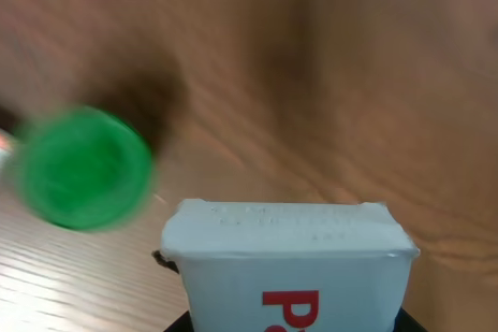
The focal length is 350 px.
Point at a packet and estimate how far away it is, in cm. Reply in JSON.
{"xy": [294, 269], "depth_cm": 6.4}
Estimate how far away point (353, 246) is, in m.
0.064
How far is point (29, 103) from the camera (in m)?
0.227
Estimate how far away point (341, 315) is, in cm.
6.8
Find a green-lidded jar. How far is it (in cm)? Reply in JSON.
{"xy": [85, 159], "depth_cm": 17.4}
